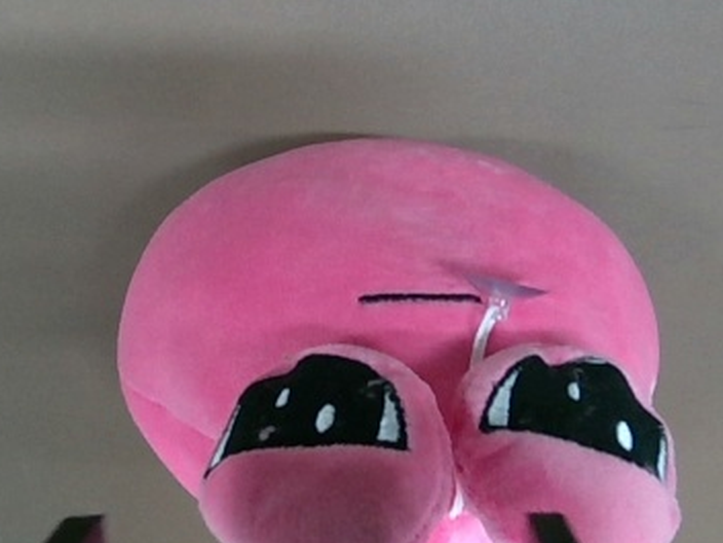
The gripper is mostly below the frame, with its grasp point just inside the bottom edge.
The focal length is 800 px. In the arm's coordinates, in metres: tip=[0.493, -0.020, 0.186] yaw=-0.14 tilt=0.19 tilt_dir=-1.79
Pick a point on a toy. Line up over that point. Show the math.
Toy: at (378, 410)
Going straight down, the gripper lands at: (316, 527)
Error right in the image: about 0.013 m
Error up in the image: about 0.016 m
Image right, in the arm's axes = (cos(yaw), sin(yaw)) = (cos(-0.14), sin(-0.14)) = (0.990, -0.140)
Image up, in the arm's axes = (-sin(yaw), cos(yaw)) = (0.140, 0.990)
Move = error right * image right + error up * image up = 0.013 * (0.990, -0.140) + 0.016 * (0.140, 0.990) = (0.015, 0.014) m
Target = tip + move = (0.493, -0.020) + (0.015, 0.014) = (0.508, -0.006) m
Distance to move = sqrt(0.015^2 + 0.014^2) = 0.021 m
Lined up already (within 0.02 m)? 0.021 >= 0.02, so no
